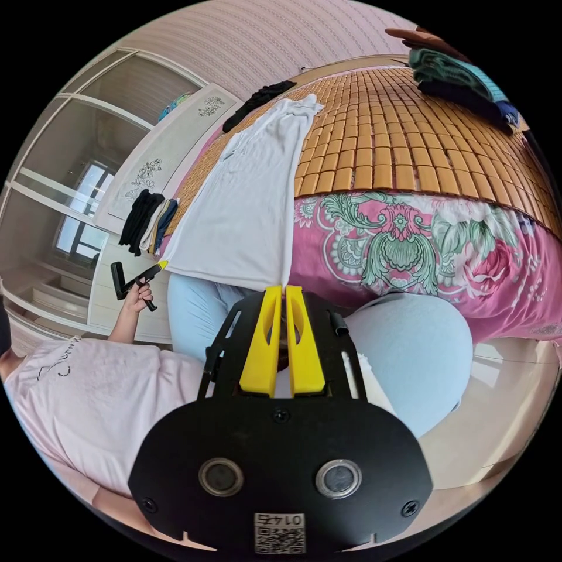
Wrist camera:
Question: Tell me the distance from the viewpoint to point (161, 296). [centimeters]
Answer: Around 121.3 centimeters.

Question: When you look at this photo, can you tell me which of the two, point (370, 294) or point (216, 351), is positioned farther away from the camera that took it?
Answer: Point (370, 294), I'd say.

Question: Point (331, 257): more than 10 centimeters from the lens or not?
Answer: Yes.

Question: Say how far point (216, 351) is from point (161, 296). [centimeters]
Answer: Estimated: 152.5 centimeters.

Question: Which is closer to where the photo was taken from, point (250, 346) or point (156, 178)?
Answer: Point (250, 346).

Question: Judging from the image, how far is point (250, 346) from point (331, 257)? [centimeters]
Answer: 13.7 centimeters

